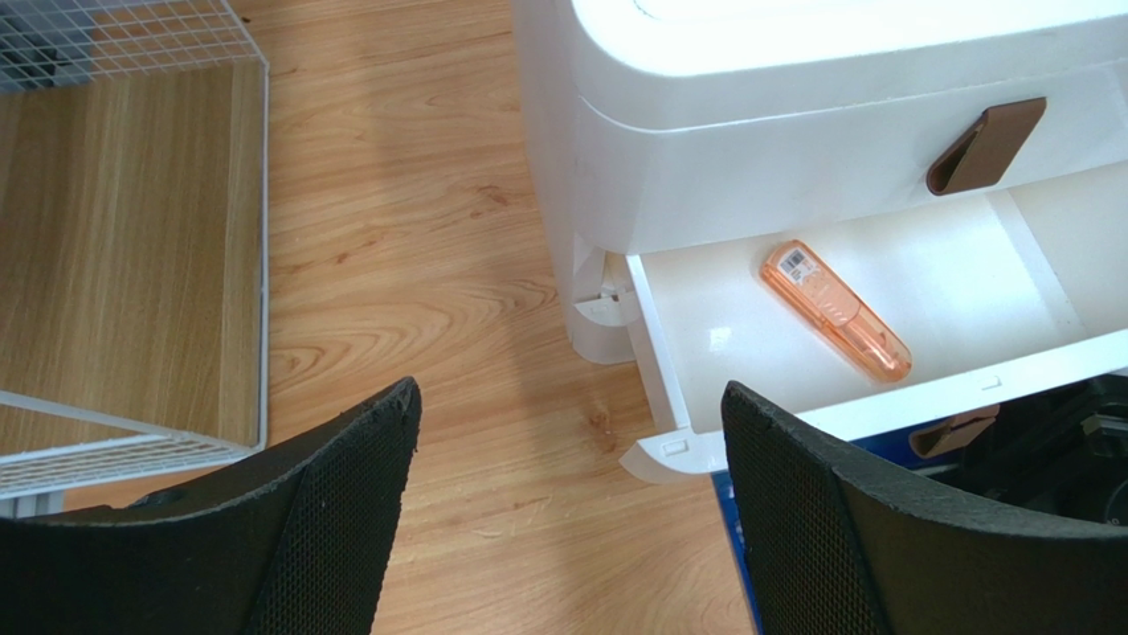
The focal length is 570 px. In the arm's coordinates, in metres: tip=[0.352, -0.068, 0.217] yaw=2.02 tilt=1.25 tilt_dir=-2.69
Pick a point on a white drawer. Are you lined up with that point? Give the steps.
White drawer: pixel (988, 271)
Where the gripper would land, going straight down: (572, 480)
Gap right in the picture ≈ 0.218 m
Gap up in the picture ≈ 0.098 m
Picture right, in the arm's axes = (cos(yaw), sin(yaw)) = (cos(2.02), sin(2.02)) = (-0.434, 0.901)
Picture up, in the arm's axes = (-sin(yaw), cos(yaw)) = (-0.901, -0.434)
Move = gap right · picture right + gap up · picture up = 0.218 · (-0.434, 0.901) + 0.098 · (-0.901, -0.434) = (-0.183, 0.154) m
Target = tip + move = (0.352, -0.068) + (-0.183, 0.154) = (0.169, 0.086) m
Length of the move = √((-0.183)² + 0.154²) = 0.239 m
Lined up (within 0.02 m)? 0.239 ≥ 0.02, so no
